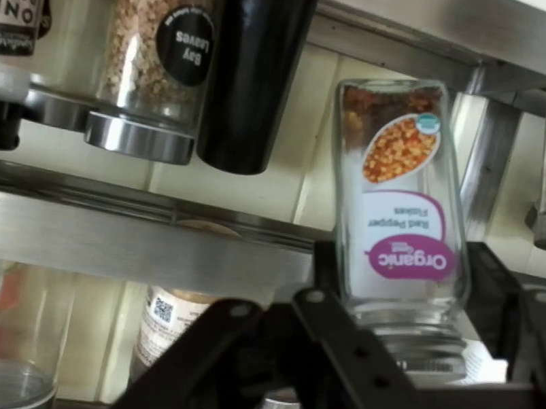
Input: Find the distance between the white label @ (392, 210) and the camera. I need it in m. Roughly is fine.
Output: 0.15 metres
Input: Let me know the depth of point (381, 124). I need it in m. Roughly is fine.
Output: 0.16 metres
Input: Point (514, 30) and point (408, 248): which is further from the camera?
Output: point (514, 30)
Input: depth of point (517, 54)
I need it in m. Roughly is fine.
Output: 0.21 metres
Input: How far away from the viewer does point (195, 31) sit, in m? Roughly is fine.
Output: 0.20 metres
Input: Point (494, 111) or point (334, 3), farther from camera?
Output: point (494, 111)
